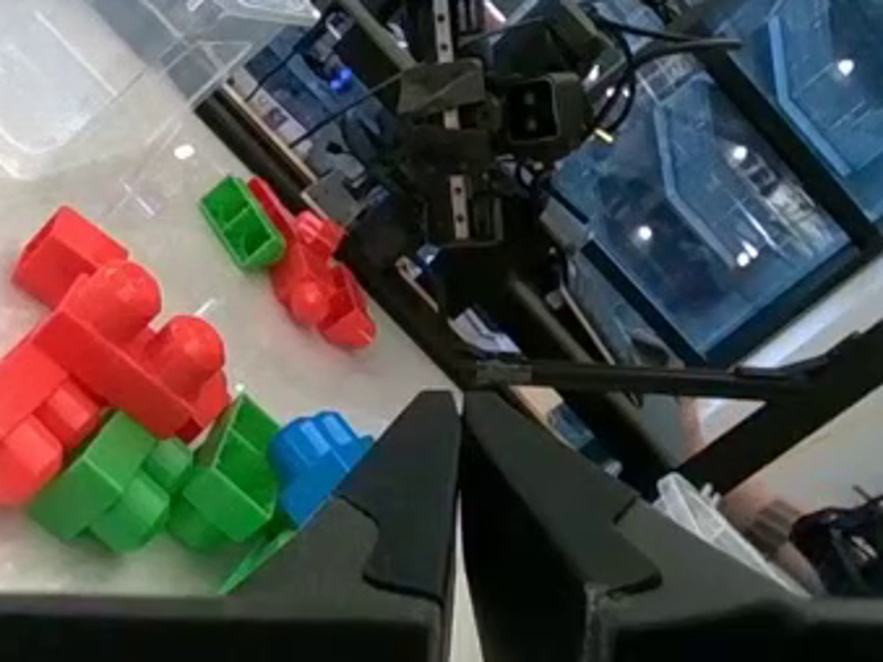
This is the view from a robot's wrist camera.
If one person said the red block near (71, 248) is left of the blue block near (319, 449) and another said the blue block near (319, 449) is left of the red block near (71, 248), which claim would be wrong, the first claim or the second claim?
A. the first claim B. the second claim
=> B
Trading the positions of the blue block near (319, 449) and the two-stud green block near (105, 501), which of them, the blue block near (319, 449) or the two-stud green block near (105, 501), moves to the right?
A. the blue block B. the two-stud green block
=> B
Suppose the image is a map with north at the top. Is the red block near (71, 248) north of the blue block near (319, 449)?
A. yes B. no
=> A
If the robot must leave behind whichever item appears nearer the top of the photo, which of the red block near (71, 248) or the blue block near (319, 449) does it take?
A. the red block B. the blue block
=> B
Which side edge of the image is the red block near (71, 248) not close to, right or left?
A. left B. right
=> B
